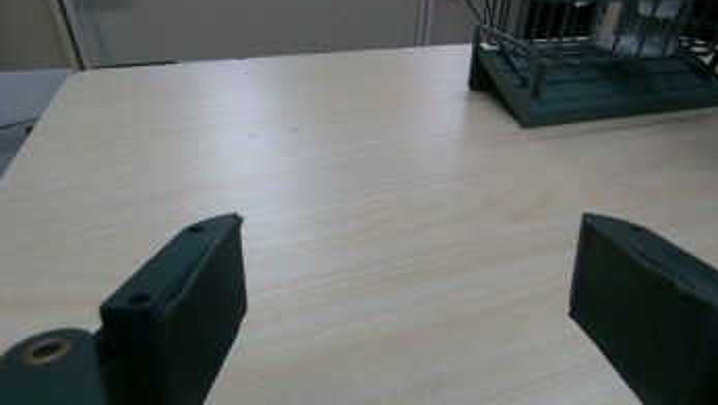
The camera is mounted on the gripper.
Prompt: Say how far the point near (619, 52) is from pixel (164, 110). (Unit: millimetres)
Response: ~416 millimetres

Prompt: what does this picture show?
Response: It shows an open dark gripper over a mostly empty light wood table, with a dark wire rack at the back right.

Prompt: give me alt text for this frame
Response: Open gripper jaws above a light wood tabletop with a dark wire rack in the far right corner.

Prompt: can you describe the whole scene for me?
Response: A pale wood-grain tabletop fills most of the view, with two dark gripper jaws open at the bottom left and right. A dark wire rack on a solid base sits at the upper right with something clear inside it. Behind the table there's a plain greyish panel.

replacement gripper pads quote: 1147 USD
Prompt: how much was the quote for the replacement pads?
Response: The quote was 1147 USD.

